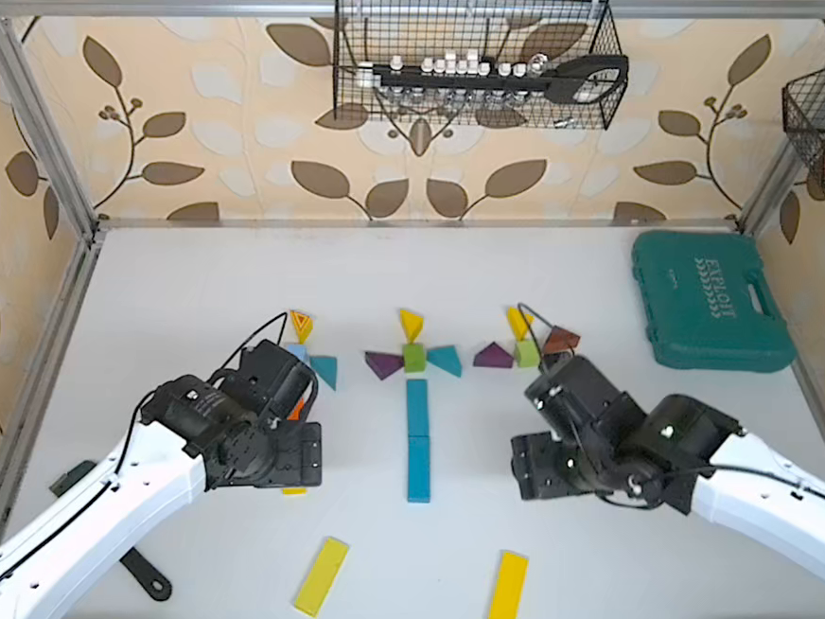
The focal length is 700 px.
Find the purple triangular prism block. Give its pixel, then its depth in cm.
(383, 364), 103.4 cm
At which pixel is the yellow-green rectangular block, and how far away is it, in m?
(324, 572), 0.858 m
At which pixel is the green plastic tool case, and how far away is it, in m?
(708, 302), 1.057 m
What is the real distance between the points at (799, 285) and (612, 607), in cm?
66.5
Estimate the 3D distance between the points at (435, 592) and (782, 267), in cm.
81.4
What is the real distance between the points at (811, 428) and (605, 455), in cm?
56.9
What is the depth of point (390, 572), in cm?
85.8
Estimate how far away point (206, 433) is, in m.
0.53
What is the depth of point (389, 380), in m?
1.03
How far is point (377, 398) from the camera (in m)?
1.03
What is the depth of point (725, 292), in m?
1.07
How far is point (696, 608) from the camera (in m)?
0.81
